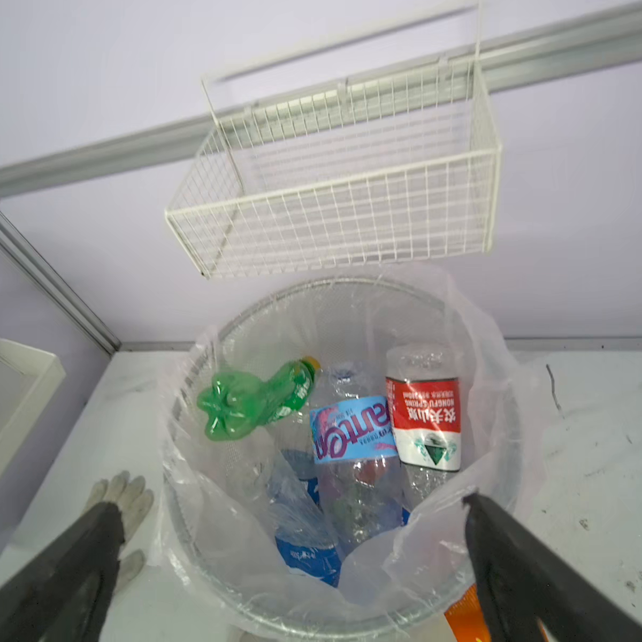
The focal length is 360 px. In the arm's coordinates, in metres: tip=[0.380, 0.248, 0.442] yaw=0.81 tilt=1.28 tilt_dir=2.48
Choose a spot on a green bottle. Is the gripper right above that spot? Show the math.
Green bottle: at (242, 402)
Going straight down, the gripper lands at: (368, 610)
Offset right in the image ≈ -0.097 m
Offset up in the image ≈ 0.152 m
Image right, in the arm's axes = (cos(yaw), sin(yaw)) = (cos(0.81), sin(0.81)) = (0.689, 0.724)
Image up, in the arm's axes = (-sin(yaw), cos(yaw)) = (-0.724, 0.689)
Move = offset right × image right + offset up × image up = -0.097 × (0.689, 0.724) + 0.152 × (-0.724, 0.689) = (-0.177, 0.034) m
New position = tip + move = (0.380, 0.248) + (-0.177, 0.034) = (0.203, 0.282) m
Length of the move = √((-0.177)² + 0.034²) = 0.180 m
Lined up (within 0.02 m)? 0.180 ≥ 0.02, so no
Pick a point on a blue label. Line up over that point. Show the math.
Blue label: at (352, 433)
Going straight down, the gripper lands at: (368, 610)
Offset right in the image ≈ -0.003 m
Offset up in the image ≈ 0.127 m
Image right, in the arm's axes = (cos(yaw), sin(yaw)) = (cos(0.81), sin(0.81)) = (0.689, 0.724)
Image up, in the arm's axes = (-sin(yaw), cos(yaw)) = (-0.724, 0.689)
Move = offset right × image right + offset up × image up = -0.003 × (0.689, 0.724) + 0.127 × (-0.724, 0.689) = (-0.094, 0.085) m
New position = tip + move = (0.380, 0.248) + (-0.094, 0.085) = (0.286, 0.333) m
Length of the move = √((-0.094)² + 0.085²) = 0.127 m
Already lined up (within 0.02 m)? 0.127 ≥ 0.02, so no
